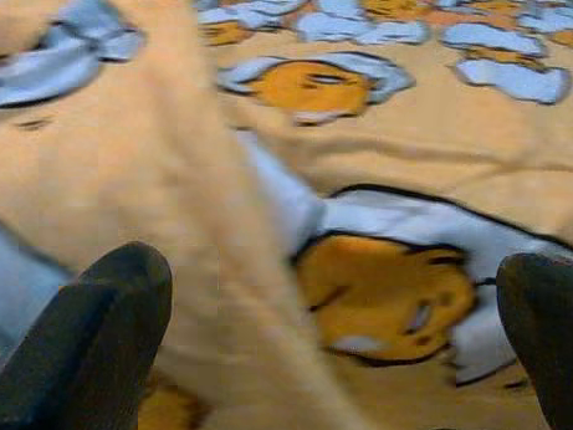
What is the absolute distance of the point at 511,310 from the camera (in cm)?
9.9

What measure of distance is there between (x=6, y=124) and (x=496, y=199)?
0.382m

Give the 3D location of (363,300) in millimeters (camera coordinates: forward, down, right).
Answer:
(362, 61, 55)

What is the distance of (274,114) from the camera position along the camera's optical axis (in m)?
0.401

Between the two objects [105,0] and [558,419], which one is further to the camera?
[105,0]

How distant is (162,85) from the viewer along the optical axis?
1.303 ft

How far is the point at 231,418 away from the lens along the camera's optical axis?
392mm

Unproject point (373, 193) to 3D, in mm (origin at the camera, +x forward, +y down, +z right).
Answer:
(371, -16, 64)

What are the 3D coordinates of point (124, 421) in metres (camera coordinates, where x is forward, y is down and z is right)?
(0.077, 0.032, -0.025)

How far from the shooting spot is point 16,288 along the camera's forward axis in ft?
1.160

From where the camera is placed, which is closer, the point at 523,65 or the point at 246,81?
the point at 246,81

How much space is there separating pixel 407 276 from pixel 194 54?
0.242 m

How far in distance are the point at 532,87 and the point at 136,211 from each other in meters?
0.414

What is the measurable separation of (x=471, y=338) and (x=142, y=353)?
33.4 cm

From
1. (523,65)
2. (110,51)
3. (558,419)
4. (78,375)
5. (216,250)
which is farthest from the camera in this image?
(523,65)

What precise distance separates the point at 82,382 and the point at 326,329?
1.024ft

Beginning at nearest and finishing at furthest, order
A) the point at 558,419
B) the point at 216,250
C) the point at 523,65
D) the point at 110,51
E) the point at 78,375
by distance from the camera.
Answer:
the point at 78,375 < the point at 558,419 < the point at 216,250 < the point at 110,51 < the point at 523,65

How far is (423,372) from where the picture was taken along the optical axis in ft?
1.258

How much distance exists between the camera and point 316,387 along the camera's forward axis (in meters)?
0.363

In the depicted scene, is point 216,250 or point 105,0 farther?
point 105,0

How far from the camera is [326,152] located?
38.9cm

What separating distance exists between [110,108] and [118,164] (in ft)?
0.194

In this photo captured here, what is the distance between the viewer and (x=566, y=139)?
436 millimetres
